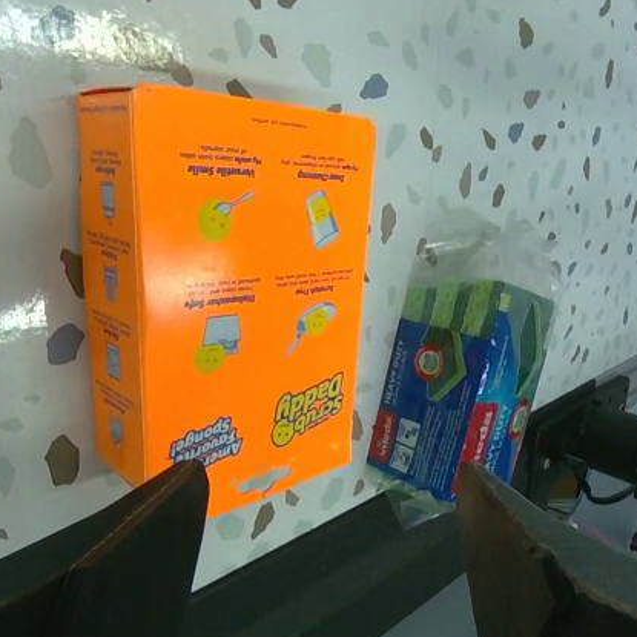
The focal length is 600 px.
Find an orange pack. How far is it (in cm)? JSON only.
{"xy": [224, 203], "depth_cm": 19.7}
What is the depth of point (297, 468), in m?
0.26
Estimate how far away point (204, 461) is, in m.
0.22
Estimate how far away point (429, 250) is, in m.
0.35
